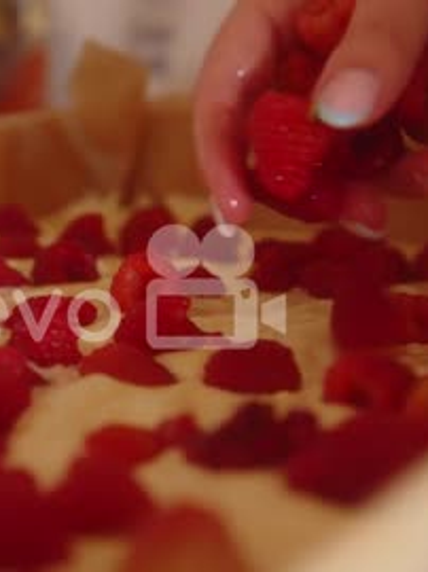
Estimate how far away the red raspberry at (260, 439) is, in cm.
21.9
